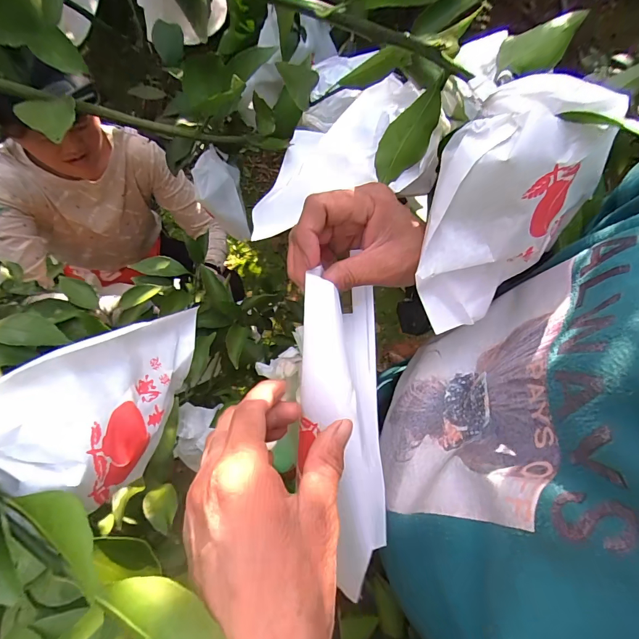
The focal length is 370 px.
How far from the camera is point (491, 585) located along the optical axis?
0.18 metres

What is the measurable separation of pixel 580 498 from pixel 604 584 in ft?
0.09

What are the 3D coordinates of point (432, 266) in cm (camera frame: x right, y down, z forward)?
(7.3, -3.5, 24.3)

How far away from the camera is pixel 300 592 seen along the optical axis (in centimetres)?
14.4

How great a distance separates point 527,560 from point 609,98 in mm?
228

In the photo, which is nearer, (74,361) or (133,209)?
(74,361)

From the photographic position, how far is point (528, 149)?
0.19 metres

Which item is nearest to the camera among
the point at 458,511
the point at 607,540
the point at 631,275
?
the point at 607,540

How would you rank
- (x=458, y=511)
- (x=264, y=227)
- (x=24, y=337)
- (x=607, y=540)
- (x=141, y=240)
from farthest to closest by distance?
1. (x=141, y=240)
2. (x=24, y=337)
3. (x=264, y=227)
4. (x=458, y=511)
5. (x=607, y=540)

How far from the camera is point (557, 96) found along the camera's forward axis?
7.81 inches

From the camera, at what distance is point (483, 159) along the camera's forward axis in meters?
0.20

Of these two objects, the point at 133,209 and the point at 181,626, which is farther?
the point at 133,209

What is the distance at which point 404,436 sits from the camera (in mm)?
290

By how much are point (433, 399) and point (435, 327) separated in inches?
2.45

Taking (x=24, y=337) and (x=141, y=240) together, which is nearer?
(x=24, y=337)

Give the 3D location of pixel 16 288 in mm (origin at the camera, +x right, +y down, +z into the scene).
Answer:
(-446, -46, 535)

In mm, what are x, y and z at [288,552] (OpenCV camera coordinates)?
(-12, 93, 152)

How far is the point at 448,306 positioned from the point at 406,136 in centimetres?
11.7

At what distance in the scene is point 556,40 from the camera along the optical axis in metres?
0.24

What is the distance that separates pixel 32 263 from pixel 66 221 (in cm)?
13.9

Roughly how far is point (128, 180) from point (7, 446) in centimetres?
83.6

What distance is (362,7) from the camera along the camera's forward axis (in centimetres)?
17.1

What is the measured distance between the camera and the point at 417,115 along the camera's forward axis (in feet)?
0.77
